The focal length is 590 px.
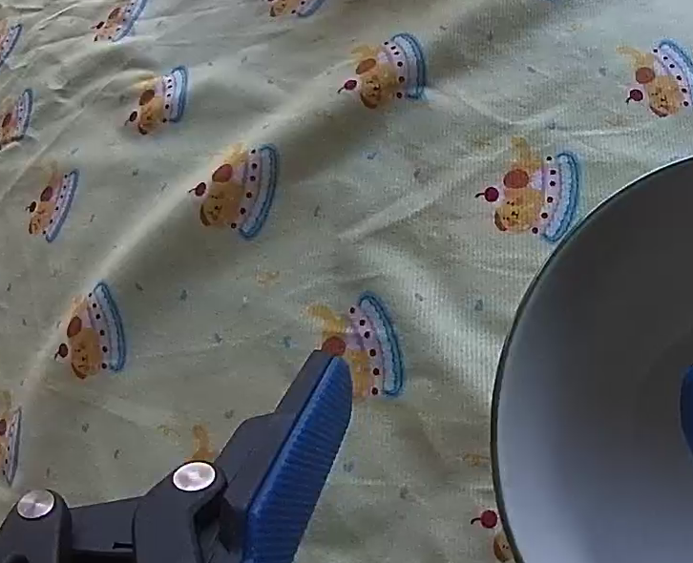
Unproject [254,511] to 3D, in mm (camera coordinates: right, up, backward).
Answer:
(-14, -32, -77)

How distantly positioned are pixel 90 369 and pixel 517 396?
7.46 inches

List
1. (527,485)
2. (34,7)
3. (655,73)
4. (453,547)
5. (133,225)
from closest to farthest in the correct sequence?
(527,485)
(453,547)
(655,73)
(133,225)
(34,7)

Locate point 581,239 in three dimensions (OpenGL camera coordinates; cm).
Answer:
(4.8, 0.8, -11.3)

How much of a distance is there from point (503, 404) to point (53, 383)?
20.4 cm

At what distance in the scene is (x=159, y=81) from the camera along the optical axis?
0.274 metres

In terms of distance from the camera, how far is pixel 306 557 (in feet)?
0.621

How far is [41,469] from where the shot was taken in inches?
8.91

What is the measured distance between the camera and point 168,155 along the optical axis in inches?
10.11

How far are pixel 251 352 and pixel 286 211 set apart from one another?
5.6 centimetres

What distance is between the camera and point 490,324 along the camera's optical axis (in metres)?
0.194

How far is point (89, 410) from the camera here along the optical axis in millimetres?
228

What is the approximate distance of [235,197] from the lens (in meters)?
0.231

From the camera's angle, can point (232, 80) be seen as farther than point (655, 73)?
Yes

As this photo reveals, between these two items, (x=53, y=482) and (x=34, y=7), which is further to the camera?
(x=34, y=7)

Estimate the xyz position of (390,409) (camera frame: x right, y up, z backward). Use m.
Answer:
(0.014, -0.043, -0.196)

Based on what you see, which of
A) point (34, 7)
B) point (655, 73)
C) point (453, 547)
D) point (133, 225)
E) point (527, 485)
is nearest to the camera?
point (527, 485)

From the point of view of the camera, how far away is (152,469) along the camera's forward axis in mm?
214

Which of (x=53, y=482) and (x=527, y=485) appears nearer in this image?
(x=527, y=485)

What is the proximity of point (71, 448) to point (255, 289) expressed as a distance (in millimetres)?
110

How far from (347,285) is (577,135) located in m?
0.104

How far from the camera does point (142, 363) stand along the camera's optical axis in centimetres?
22.8

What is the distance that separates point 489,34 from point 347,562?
212 millimetres
